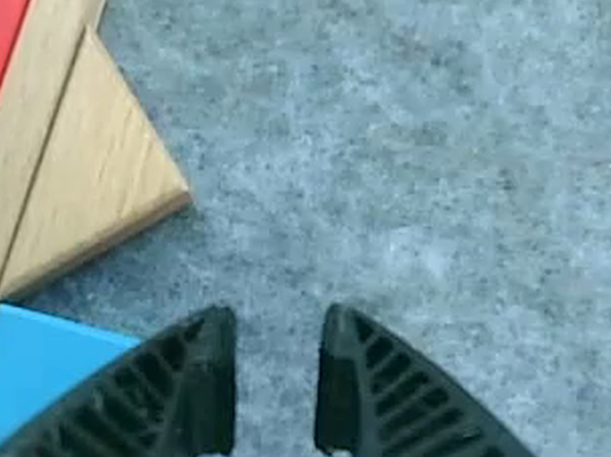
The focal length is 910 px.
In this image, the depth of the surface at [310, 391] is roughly 14.6 centimeters.
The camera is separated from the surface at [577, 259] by 15.1 centimeters.
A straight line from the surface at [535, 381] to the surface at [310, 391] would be 3.6 centimeters long.
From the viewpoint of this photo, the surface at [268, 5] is 15.9 centimeters away.
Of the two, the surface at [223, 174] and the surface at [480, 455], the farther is the surface at [223, 174].
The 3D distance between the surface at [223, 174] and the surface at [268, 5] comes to 3.2 centimeters.
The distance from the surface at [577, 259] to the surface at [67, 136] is 8.5 centimeters.
